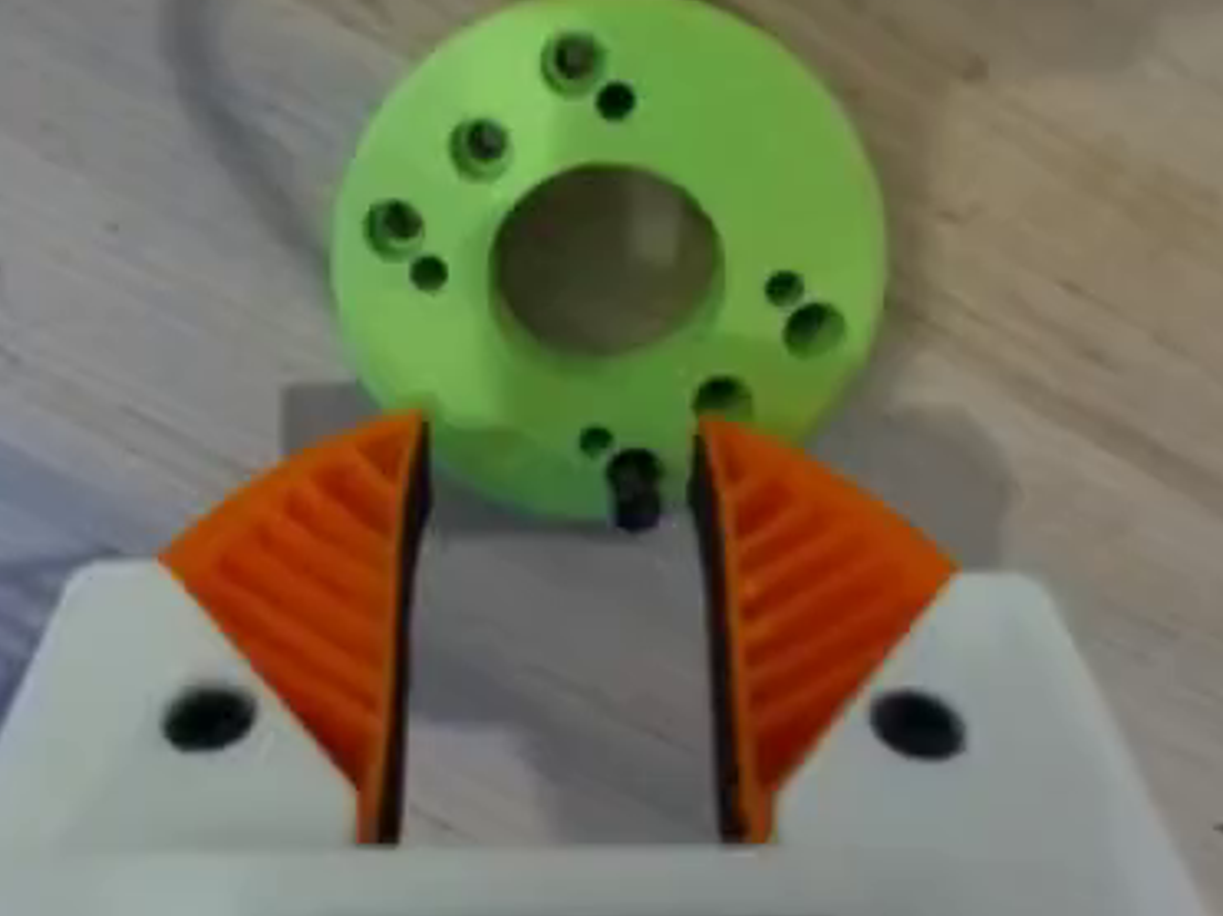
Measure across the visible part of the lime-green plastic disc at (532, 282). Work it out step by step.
Actual span ~ 8.9 cm
Edge pixels: (357, 370), (850, 124)
Span in the image = sqrt((850 - 357)**2 + (370 - 124)**2) = 551 px
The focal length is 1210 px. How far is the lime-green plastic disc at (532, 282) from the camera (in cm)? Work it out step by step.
Depth = focal length * actual span / span in the image = 1210 * 8.9 / 551 = 19.5 cm
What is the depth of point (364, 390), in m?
0.221
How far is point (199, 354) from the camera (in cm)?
22.1
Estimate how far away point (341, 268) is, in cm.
19.8
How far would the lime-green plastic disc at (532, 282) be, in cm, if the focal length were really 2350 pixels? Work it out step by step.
Depth = focal length * actual span / span in the image = 2350 * 8.9 / 551 = 38.0 cm
